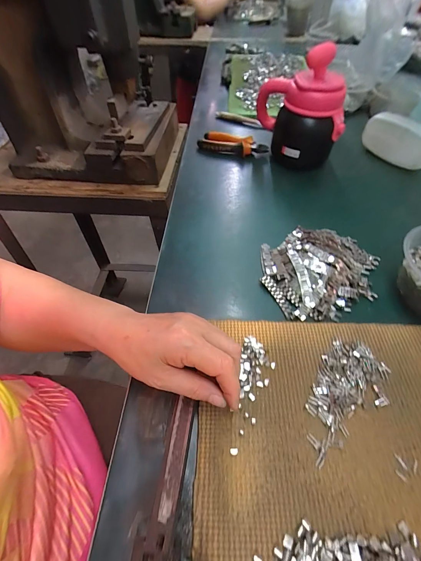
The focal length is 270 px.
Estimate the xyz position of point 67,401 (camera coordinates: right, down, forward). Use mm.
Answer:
(-187, 158, 349)

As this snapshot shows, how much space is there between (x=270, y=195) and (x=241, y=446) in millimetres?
405

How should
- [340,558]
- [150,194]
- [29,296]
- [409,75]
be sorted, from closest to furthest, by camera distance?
[340,558] < [29,296] < [150,194] < [409,75]

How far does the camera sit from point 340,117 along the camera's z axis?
46.0cm

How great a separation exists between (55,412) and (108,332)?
0.538 feet

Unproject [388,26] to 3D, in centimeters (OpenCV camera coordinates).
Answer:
(40.5, -57.9, 60.9)

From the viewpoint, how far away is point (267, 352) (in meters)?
0.30

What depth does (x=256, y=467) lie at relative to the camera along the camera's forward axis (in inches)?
9.14

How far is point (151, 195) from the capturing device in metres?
0.51

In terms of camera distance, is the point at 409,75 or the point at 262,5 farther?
the point at 262,5

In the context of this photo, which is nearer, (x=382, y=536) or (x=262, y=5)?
(x=382, y=536)

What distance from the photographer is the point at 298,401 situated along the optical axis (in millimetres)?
265

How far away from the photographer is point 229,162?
565 mm

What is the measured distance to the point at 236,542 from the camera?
0.20m

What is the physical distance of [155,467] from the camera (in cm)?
23.8

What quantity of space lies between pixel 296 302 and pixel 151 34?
5.130ft

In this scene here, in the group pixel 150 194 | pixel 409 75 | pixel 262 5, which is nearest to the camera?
pixel 150 194

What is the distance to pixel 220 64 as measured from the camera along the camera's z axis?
923 mm

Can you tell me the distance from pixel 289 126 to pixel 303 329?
14.91 inches

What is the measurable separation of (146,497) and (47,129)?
0.62m

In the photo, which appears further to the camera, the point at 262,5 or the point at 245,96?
the point at 262,5

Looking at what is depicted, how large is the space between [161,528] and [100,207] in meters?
0.50

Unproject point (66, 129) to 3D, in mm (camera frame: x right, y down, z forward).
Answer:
(-269, -283, 500)
